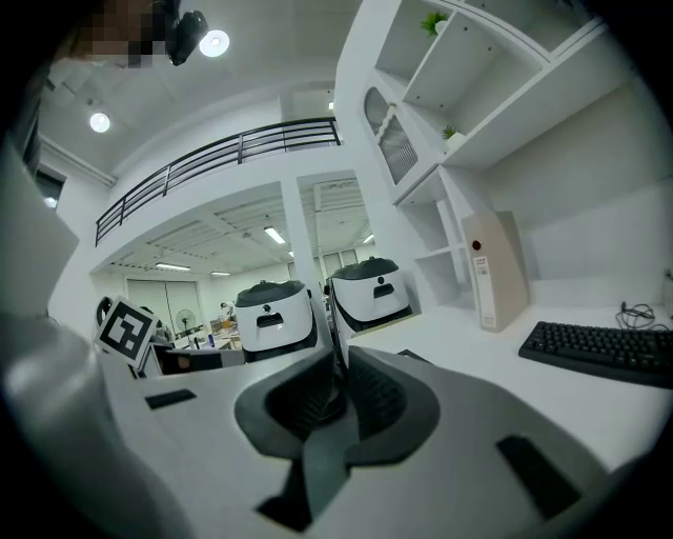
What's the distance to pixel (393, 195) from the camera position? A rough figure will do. ~0.6 metres
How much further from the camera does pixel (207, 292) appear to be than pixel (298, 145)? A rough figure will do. ~2.8 metres
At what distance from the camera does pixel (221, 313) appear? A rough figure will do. ~4.9 metres
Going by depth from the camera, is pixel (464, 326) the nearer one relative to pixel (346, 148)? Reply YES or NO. YES
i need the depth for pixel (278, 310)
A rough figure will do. ~0.9 metres
